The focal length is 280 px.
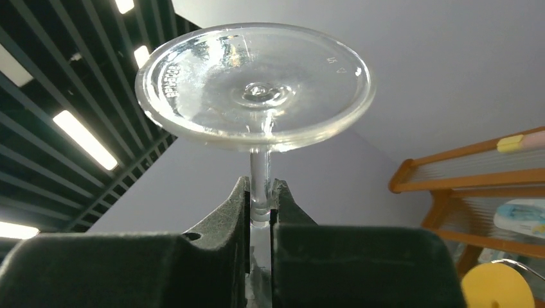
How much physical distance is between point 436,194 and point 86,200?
131.64 inches

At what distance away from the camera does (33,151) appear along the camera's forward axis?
2078 millimetres

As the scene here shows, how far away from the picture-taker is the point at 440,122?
66.7 centimetres

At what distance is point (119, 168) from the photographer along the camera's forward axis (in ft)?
10.207

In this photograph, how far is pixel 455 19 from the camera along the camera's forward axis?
47.4 cm

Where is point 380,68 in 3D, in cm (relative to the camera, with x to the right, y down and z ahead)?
(24.3, -19.9, 65.9)

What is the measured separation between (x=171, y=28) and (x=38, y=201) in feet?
6.465

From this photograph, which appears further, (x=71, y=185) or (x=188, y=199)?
(x=71, y=185)

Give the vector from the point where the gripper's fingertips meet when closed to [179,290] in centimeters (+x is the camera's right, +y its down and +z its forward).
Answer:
(-1.0, 0.3, -10.5)

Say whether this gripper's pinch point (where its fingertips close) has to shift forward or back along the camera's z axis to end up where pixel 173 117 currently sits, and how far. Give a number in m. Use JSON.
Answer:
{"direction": "back", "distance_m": 0.062}

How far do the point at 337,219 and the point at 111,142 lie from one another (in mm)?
2661

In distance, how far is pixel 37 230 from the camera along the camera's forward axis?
2585 millimetres

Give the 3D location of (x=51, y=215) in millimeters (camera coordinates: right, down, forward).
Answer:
(-2167, 606, 2644)

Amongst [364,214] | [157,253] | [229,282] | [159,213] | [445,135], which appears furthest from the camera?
[364,214]

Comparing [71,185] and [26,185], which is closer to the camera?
[26,185]

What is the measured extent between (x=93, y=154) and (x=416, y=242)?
3020 millimetres

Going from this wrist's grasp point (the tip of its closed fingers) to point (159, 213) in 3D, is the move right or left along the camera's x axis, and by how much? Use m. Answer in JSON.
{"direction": "left", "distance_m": 0.316}

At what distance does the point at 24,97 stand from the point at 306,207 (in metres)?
1.904

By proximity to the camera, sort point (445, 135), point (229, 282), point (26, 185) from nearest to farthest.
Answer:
point (229, 282) → point (445, 135) → point (26, 185)

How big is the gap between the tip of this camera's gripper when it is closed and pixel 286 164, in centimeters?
70.6

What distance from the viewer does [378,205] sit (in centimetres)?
86.0

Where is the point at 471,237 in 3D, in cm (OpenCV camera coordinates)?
(41.2, 18.1, 58.6)

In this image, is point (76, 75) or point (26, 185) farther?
point (26, 185)

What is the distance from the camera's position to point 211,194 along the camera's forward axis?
79.5 cm

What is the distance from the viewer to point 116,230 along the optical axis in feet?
2.399

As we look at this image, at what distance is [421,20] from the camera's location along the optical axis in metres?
0.511

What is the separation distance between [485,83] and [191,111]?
61.6 centimetres
